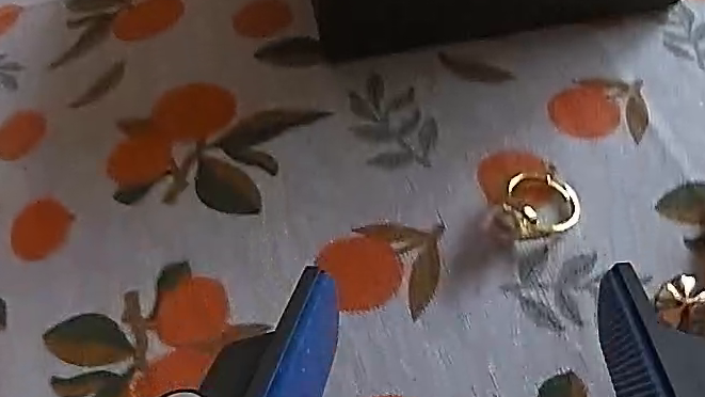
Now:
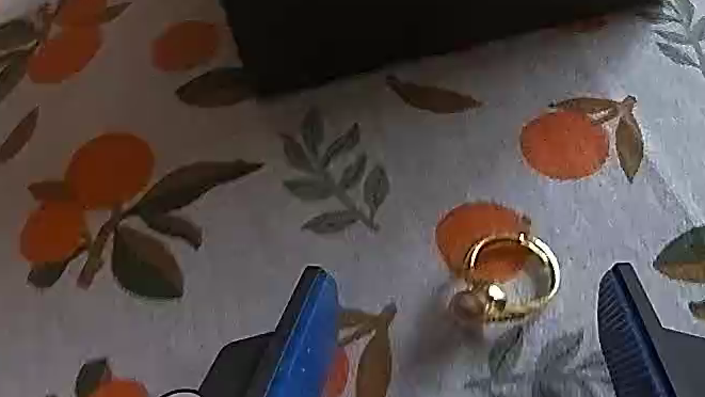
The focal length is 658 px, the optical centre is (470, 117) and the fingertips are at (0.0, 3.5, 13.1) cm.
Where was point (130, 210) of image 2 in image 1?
[213, 144]
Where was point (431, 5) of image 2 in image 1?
out of view
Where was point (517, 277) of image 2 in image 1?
[545, 206]
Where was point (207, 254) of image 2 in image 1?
[282, 180]
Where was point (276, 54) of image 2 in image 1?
[349, 25]
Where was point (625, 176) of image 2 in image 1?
[633, 139]
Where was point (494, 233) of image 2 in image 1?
[526, 173]
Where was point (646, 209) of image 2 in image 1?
[649, 165]
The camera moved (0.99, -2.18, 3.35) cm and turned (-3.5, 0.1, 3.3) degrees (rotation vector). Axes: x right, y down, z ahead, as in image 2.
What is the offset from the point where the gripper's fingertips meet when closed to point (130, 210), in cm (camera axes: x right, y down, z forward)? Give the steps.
In image 1: (213, 144)
Lens distortion: too large to triangulate
Depth by eye ≈ 14.5 cm
Right of the camera ≈ -8.3 cm
Down from the camera ≈ 2.3 cm
Offset = (right, down, depth) - fingertips = (-8.3, 2.3, 14.5) - (0.0, 3.5, 13.1) = (-8.3, -1.2, 1.4) cm
Would closing now pinch that exact spot? no
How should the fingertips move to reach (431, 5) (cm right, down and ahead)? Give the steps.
In image 1: out of view, so can't triangulate
Depth by eye ≈ 15.8 cm
Right of the camera = (x - centre x) · depth / focal length = (431 - 470) · 15.8 / 658 = -0.9 cm
Down from the camera = (y - centre y) · depth / focal length = (5 - 117) · 15.8 / 658 = -2.7 cm
Offset = (right, down, depth) - fingertips = (-0.9, -2.7, 15.8) - (0.0, 3.5, 13.1) = (-0.9, -6.2, 2.7) cm
Would closing now pinch that exact spot? no
